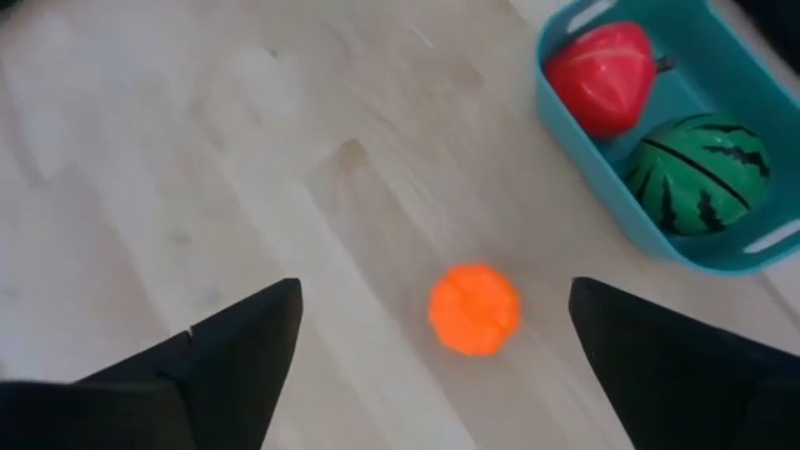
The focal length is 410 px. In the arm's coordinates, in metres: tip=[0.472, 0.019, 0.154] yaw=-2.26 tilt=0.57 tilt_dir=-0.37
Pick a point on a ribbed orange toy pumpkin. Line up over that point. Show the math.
Ribbed orange toy pumpkin: pixel (473, 313)
Going straight down, the gripper lands at: (464, 302)
Error right in the picture ≈ 0.004 m
Error up in the picture ≈ -0.005 m
Picture right, in the arm's axes = (cos(yaw), sin(yaw)) = (cos(-2.26), sin(-2.26)) = (-0.636, -0.772)
Picture up, in the arm's axes = (-sin(yaw), cos(yaw)) = (0.772, -0.636)
Move = error right × picture right + error up × picture up = 0.004 × (-0.636, -0.772) + (-0.005) × (0.772, -0.636) = (-0.006, 0.000) m
New position = tip + move = (0.472, 0.019) + (-0.006, 0.000) = (0.466, 0.019) m
Distance to move = √((-0.006)² + 0.000²) = 0.006 m
Already lined up (within 0.02 m)? 0.006 < 0.02, so yes
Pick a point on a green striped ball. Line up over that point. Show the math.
Green striped ball: pixel (698, 175)
Going straight down, the gripper lands at: (464, 302)
Error right in the picture ≈ 0.114 m
Error up in the picture ≈ 0.059 m
Picture right, in the arm's axes = (cos(yaw), sin(yaw)) = (cos(-2.26), sin(-2.26)) = (-0.636, -0.772)
Picture up, in the arm's axes = (-sin(yaw), cos(yaw)) = (0.772, -0.636)
Move = error right × picture right + error up × picture up = 0.114 × (-0.636, -0.772) + 0.059 × (0.772, -0.636) = (-0.027, -0.126) m
New position = tip + move = (0.472, 0.019) + (-0.027, -0.126) = (0.445, -0.107) m
Distance to move = √((-0.027)² + (-0.126)²) = 0.129 m
Already lined up (within 0.02 m)? 0.129 ≥ 0.02, so no
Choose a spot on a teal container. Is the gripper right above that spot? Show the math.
Teal container: pixel (720, 80)
Going straight down, the gripper lands at: (464, 302)
Error right in the picture ≈ 0.148 m
Error up in the picture ≈ 0.124 m
Picture right, in the arm's axes = (cos(yaw), sin(yaw)) = (cos(-2.26), sin(-2.26)) = (-0.636, -0.772)
Picture up, in the arm's axes = (-sin(yaw), cos(yaw)) = (0.772, -0.636)
Move = error right × picture right + error up × picture up = 0.148 × (-0.636, -0.772) + 0.124 × (0.772, -0.636) = (0.002, -0.193) m
New position = tip + move = (0.472, 0.019) + (0.002, -0.193) = (0.474, -0.174) m
Distance to move = √(0.002² + (-0.193)²) = 0.193 m
Lined up (within 0.02 m)? 0.193 ≥ 0.02, so no
